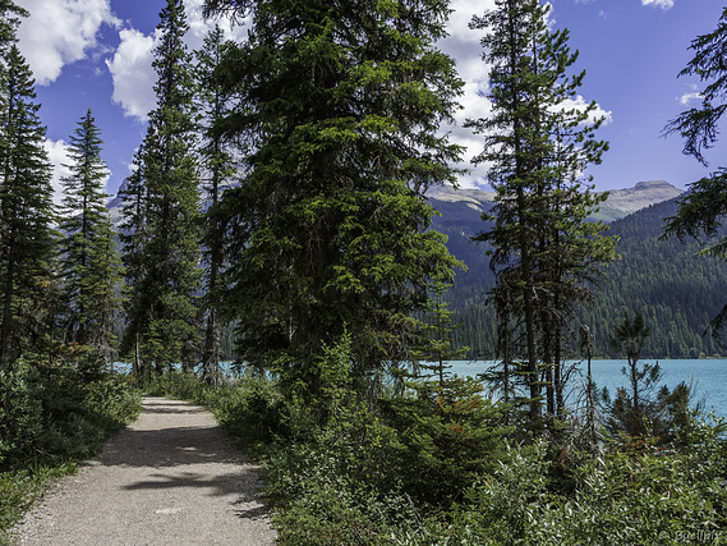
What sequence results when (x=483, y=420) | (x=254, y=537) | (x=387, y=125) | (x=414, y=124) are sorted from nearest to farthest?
(x=254, y=537) < (x=483, y=420) < (x=387, y=125) < (x=414, y=124)

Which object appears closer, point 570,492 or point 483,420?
point 483,420

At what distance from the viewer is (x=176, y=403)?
1744 centimetres

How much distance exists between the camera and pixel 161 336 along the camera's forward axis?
23.6 m

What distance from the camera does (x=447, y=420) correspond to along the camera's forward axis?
21.4 ft

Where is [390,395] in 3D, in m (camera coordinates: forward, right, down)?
(12.04, 0.78, 3.58)

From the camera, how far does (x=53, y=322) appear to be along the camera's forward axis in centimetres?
1804

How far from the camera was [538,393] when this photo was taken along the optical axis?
1293 centimetres

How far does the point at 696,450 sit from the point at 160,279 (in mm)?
23320

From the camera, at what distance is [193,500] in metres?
6.52

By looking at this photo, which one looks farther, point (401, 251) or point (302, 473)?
point (401, 251)

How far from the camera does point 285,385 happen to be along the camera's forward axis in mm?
9086

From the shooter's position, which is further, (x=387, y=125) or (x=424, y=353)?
(x=424, y=353)

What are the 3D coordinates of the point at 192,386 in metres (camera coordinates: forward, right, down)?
(19.45, -8.15, 5.40)

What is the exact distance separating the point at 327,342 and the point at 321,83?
20.2ft

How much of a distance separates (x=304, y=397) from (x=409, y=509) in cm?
418

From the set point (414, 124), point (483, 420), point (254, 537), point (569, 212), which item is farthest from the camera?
point (569, 212)

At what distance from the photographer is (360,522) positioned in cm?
499

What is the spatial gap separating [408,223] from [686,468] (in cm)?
697

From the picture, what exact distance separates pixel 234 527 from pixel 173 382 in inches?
685

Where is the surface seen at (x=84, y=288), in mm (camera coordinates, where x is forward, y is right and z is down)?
(23799, -16286, 888)

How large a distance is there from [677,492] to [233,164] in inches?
768

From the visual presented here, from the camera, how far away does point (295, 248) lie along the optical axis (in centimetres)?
932
